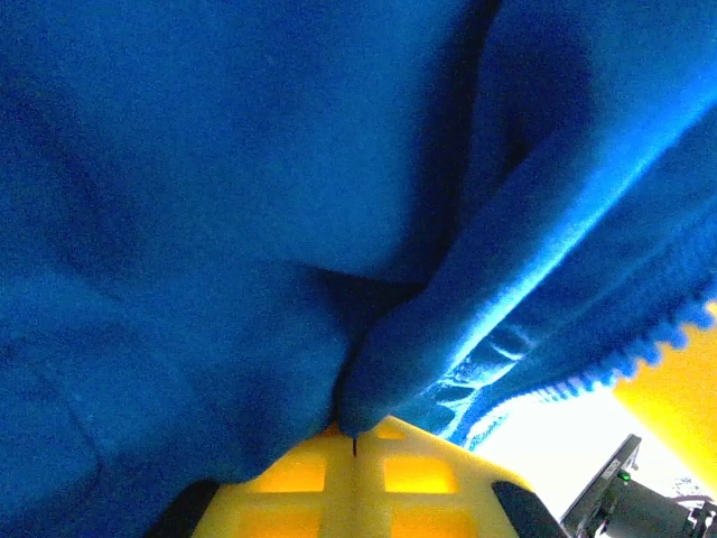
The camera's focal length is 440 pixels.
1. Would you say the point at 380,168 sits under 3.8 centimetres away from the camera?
No
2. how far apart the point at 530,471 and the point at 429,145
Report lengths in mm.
241 millimetres
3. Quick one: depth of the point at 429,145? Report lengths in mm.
69 millimetres
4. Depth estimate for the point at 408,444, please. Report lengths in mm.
75 millimetres
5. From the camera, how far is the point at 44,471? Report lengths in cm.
5.8 centimetres
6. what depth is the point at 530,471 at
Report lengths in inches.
9.8 inches
